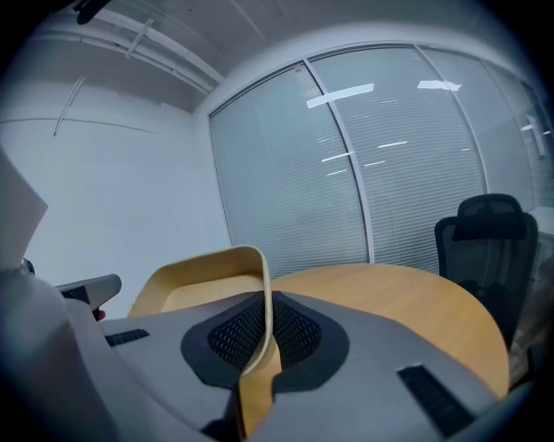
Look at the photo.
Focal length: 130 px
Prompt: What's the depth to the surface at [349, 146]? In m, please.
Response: 0.679m.

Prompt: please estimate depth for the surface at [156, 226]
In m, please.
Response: 0.706m.

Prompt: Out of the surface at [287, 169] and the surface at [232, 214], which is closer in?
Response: The surface at [287, 169].

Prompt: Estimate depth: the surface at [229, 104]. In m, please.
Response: 0.941m.

